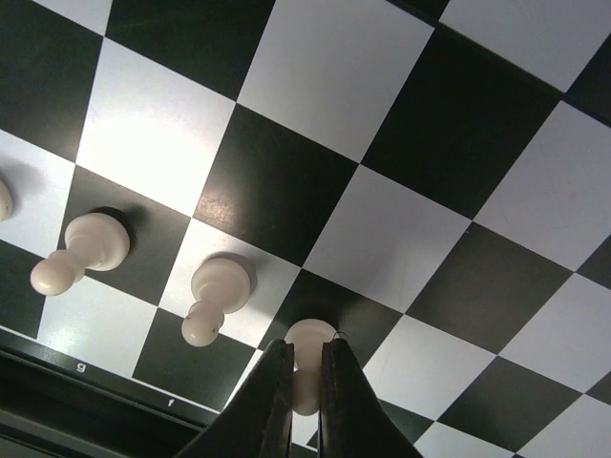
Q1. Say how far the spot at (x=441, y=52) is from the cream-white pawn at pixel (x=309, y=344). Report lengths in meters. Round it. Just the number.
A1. 0.08

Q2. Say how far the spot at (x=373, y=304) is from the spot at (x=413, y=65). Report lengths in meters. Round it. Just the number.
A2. 0.06

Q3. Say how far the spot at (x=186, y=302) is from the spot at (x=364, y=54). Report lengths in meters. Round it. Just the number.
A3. 0.08

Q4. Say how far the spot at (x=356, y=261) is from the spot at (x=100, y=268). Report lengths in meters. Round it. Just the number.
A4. 0.07

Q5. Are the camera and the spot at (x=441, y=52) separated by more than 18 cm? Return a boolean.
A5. False

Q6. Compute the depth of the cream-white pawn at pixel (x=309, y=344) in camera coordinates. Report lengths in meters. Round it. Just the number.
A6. 0.10

